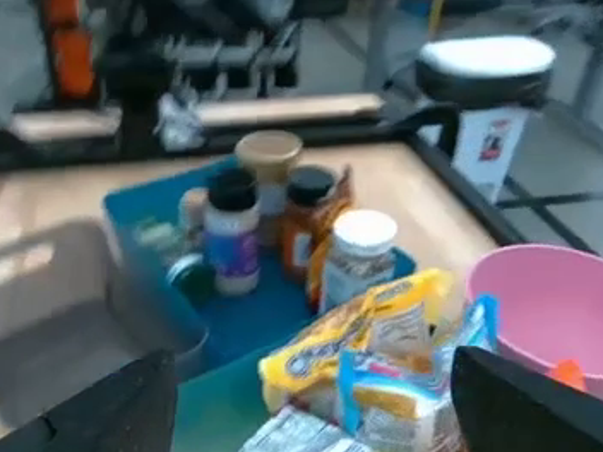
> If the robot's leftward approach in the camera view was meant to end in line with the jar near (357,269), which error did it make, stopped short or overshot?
overshot
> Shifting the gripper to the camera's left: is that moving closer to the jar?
no
